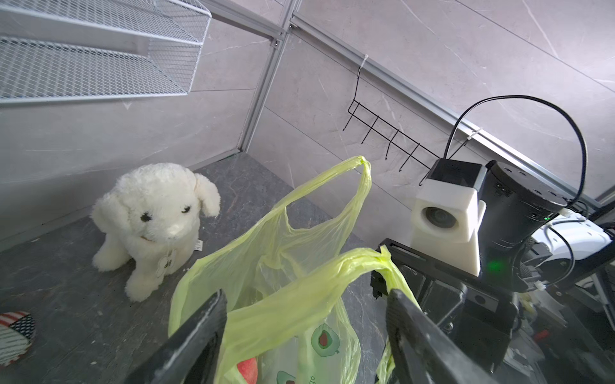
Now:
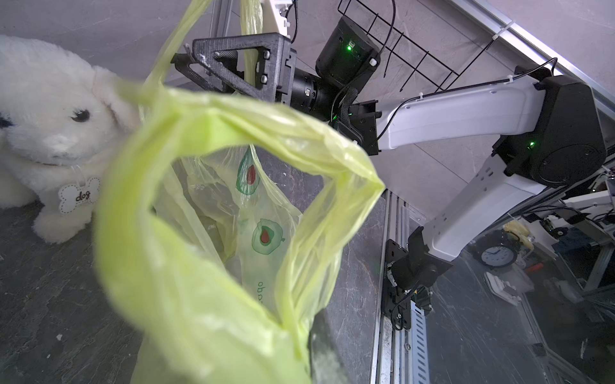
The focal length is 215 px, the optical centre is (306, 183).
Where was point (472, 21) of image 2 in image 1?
[451, 125]
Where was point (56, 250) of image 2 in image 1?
[137, 307]
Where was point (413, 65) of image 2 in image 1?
[408, 152]
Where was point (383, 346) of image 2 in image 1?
out of view
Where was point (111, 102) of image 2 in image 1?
[205, 198]
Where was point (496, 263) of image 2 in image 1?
hidden
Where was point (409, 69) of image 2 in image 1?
[405, 155]
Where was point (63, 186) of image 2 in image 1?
[161, 257]
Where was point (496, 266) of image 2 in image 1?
hidden
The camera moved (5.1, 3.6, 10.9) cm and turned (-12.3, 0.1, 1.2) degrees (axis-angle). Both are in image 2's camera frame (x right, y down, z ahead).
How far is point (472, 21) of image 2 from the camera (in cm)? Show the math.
Same point in image 1: (451, 125)
Lens distortion: small, but non-square pixels can throw off triangulation
Depth ≈ 47.5 cm
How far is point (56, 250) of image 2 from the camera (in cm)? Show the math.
Same point in image 1: (137, 307)
Lens distortion: small, but non-square pixels can throw off triangulation
Depth ≈ 28.6 cm
